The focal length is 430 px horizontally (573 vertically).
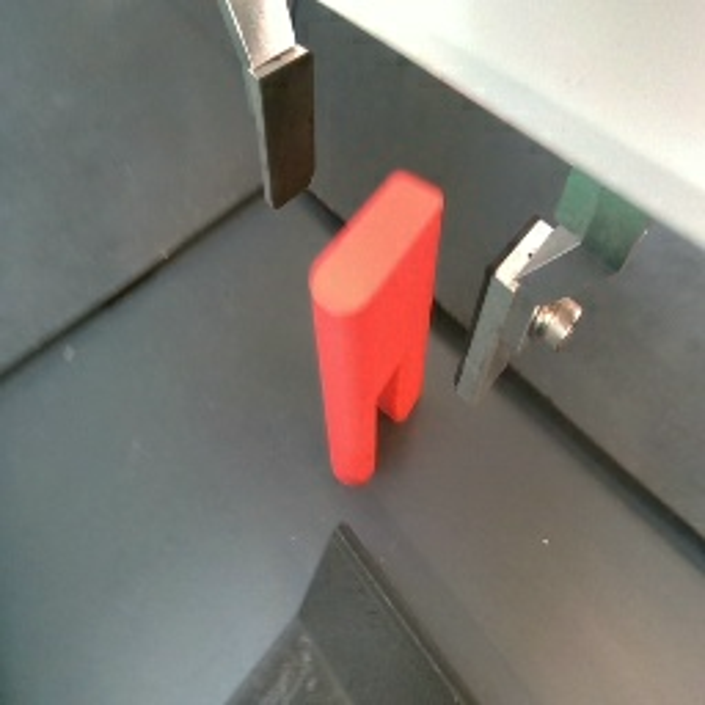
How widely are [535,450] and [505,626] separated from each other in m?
0.071

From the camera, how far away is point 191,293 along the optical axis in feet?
0.972

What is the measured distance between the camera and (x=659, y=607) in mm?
188

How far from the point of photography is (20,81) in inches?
10.33

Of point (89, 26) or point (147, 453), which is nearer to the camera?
point (147, 453)

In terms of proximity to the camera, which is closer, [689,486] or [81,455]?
[689,486]

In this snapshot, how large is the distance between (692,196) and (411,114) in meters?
0.244

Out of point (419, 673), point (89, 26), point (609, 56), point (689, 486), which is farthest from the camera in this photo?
point (89, 26)

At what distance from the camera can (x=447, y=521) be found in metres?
0.211

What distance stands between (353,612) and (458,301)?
0.147m

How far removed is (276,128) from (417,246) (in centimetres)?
6.0

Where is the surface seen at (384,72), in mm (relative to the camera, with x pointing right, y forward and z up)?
(27, 293, 145)

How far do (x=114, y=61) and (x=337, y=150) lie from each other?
0.509 ft

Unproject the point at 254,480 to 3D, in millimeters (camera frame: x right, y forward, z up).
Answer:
(-47, 227, -49)

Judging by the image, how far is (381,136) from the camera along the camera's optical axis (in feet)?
0.960

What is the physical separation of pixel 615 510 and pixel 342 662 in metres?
0.143

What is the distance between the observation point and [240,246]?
0.316 metres

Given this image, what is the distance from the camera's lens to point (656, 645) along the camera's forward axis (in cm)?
18.1

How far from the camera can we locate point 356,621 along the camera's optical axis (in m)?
0.169

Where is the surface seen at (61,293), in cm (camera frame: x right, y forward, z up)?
(-18.1, 27.5, 3.0)

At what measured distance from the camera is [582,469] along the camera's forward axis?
0.220 metres

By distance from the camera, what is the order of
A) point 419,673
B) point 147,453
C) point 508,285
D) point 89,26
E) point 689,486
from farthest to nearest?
point 89,26, point 147,453, point 689,486, point 419,673, point 508,285
